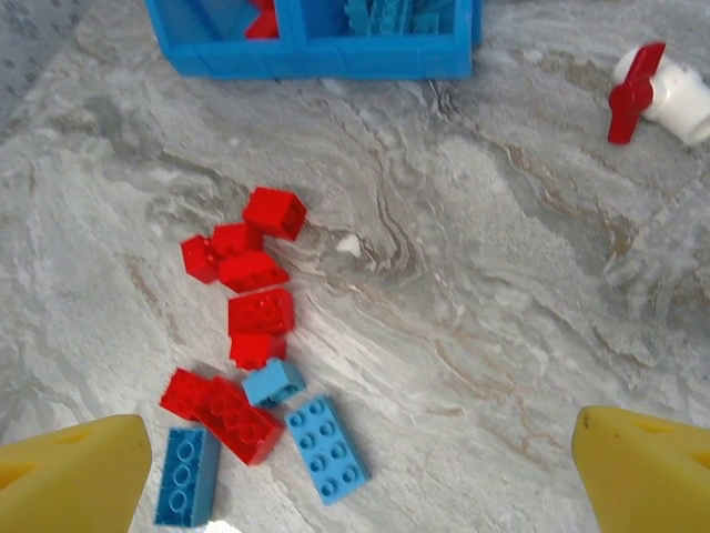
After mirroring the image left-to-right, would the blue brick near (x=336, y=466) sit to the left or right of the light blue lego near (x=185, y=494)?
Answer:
left
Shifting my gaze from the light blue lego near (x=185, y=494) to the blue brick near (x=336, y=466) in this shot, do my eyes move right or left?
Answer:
right
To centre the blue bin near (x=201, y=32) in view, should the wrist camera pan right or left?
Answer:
left
